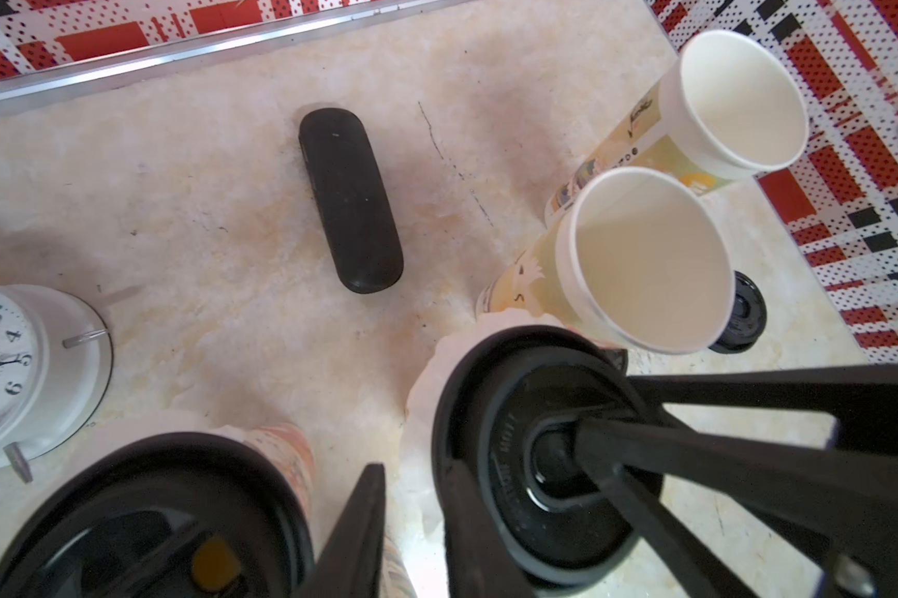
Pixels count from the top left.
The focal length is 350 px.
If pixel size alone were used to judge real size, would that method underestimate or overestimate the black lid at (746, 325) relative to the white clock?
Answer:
underestimate
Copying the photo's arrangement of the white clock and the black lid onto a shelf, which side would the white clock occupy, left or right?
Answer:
left
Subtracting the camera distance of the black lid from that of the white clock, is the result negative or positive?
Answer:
negative
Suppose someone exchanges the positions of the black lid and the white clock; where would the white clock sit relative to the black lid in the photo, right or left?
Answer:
right
